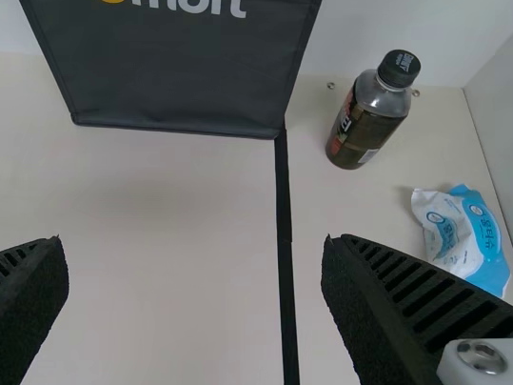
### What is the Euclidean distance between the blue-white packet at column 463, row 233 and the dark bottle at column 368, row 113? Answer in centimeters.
Approximately 17.5 centimeters

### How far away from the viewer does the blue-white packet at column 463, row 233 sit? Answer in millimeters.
Approximately 426 millimeters

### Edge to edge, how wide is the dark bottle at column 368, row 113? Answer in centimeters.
Approximately 6.9 centimeters

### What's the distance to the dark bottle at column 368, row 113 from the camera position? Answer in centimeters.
Approximately 42.3 centimeters

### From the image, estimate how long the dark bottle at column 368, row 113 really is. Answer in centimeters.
Approximately 16.7 centimeters

